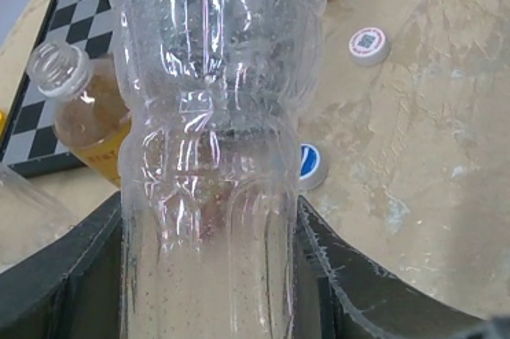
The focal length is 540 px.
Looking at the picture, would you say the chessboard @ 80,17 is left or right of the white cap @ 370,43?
Left.

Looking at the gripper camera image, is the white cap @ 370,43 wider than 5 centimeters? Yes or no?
No.

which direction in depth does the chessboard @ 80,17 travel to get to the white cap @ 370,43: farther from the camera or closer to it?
Closer.

